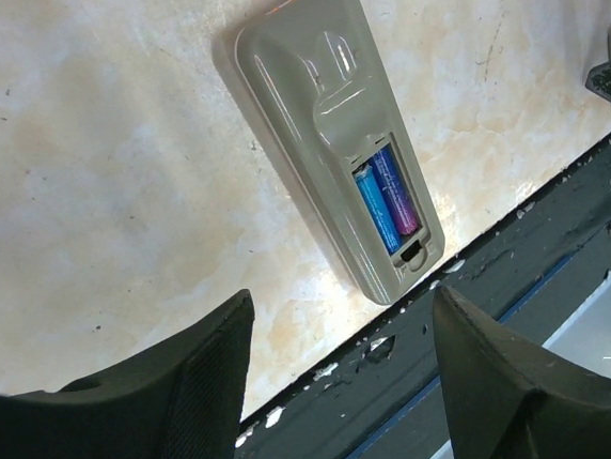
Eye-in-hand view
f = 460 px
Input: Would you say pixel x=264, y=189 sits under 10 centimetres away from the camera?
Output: no
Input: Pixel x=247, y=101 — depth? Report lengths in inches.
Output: 6.6 inches
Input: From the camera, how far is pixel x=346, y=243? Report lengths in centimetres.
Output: 19.0 centimetres
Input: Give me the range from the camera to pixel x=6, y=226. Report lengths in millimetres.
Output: 142 millimetres
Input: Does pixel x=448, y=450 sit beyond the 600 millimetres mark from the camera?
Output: no
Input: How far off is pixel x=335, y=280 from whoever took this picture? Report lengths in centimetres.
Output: 21.2 centimetres
